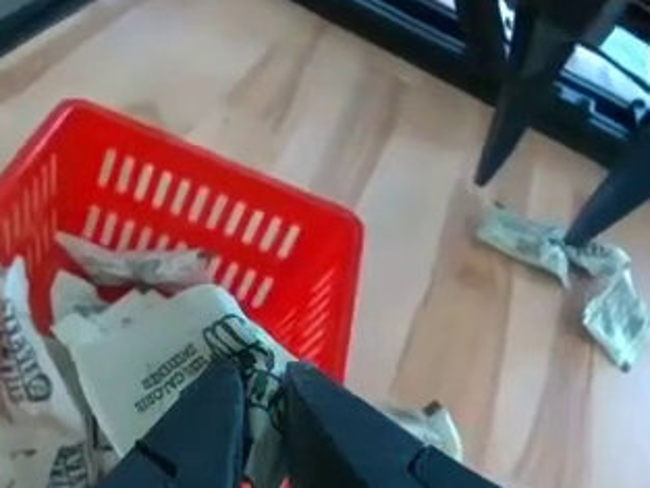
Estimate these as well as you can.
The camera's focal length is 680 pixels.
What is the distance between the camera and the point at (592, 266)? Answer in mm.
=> 384 mm
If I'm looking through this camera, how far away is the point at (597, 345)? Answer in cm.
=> 34.7 cm
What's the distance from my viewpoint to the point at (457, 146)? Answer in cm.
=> 42.8 cm
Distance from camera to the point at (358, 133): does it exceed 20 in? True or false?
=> False
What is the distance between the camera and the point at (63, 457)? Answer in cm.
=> 18.2 cm
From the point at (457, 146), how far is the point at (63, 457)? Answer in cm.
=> 31.3 cm
